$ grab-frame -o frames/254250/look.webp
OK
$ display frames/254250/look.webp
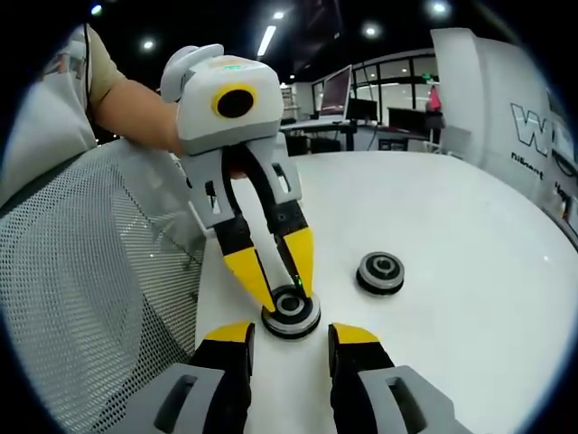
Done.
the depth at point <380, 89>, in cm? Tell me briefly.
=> Estimated at 256.4 centimetres.
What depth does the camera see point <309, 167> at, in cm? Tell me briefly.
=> Maybe 46.9 centimetres.
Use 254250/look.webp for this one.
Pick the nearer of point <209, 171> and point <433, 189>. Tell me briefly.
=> Going with point <209, 171>.
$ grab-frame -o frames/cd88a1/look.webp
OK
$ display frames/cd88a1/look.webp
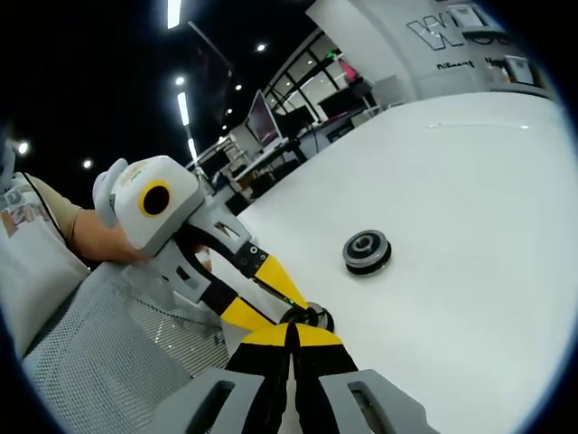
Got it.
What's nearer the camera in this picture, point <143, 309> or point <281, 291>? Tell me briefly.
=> point <281, 291>
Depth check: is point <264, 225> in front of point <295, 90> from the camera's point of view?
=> Yes.
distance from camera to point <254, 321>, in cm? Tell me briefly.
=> About 12.0 centimetres from the camera.
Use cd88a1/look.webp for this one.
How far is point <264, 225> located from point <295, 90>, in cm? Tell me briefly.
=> My estimate is 379.5 centimetres.
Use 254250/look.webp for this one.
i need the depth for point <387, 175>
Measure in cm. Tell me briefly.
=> Approximately 39.3 centimetres.
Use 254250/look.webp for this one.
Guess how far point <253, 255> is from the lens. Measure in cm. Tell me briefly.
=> Roughly 11.8 centimetres from the viewpoint.
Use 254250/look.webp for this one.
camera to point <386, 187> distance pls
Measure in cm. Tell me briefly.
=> The depth is 33.6 centimetres.
